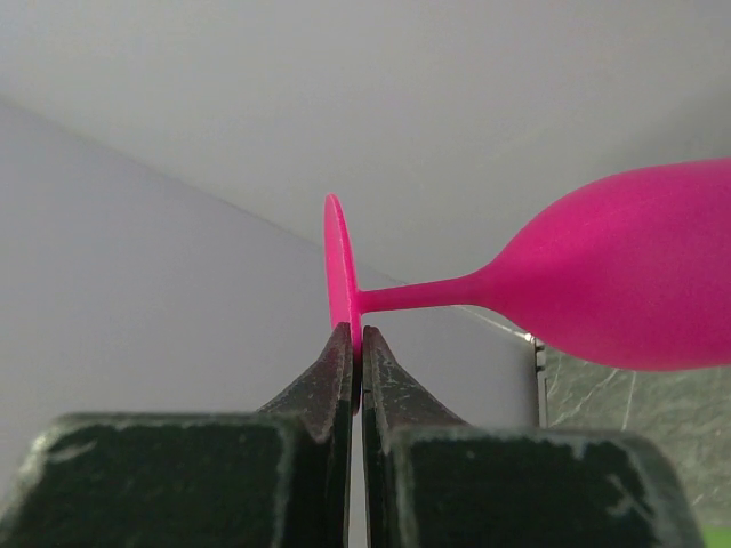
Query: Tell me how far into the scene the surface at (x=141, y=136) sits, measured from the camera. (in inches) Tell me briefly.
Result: Maybe 15.2 in.
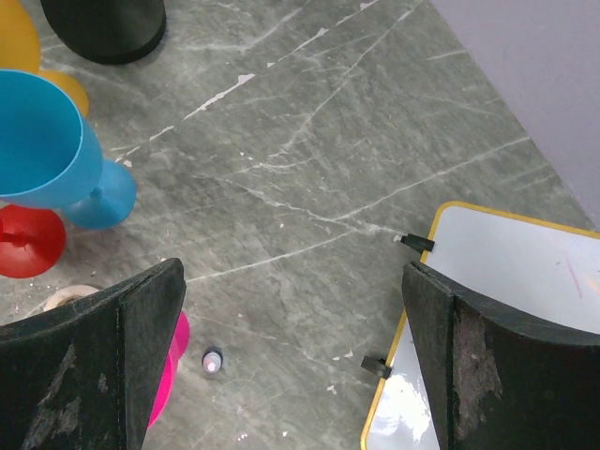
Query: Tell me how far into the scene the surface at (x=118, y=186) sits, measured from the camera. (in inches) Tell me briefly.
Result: Maybe 15.0 in.
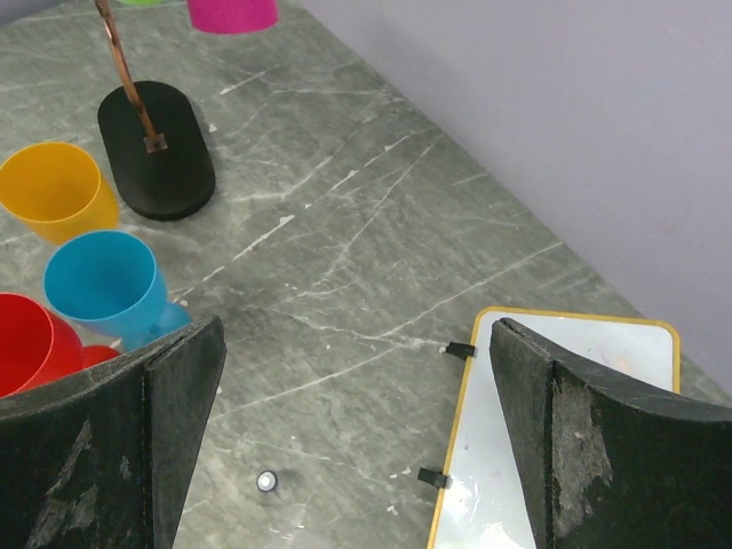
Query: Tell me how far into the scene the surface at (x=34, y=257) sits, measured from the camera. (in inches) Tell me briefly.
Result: Maybe 20.5 in.
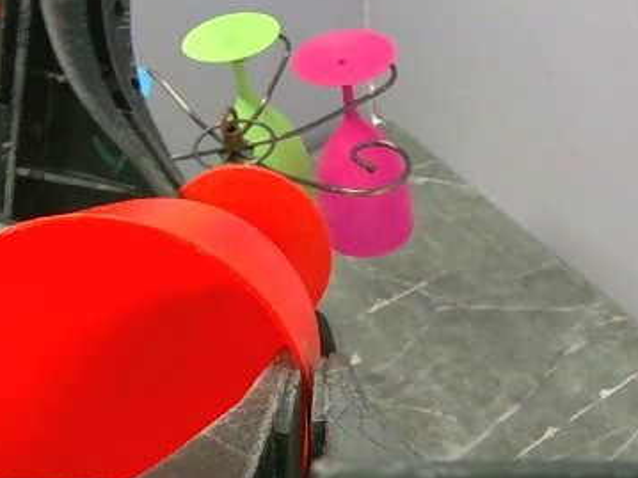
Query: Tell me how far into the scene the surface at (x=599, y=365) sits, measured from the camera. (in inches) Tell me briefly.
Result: Maybe 27.3 in.
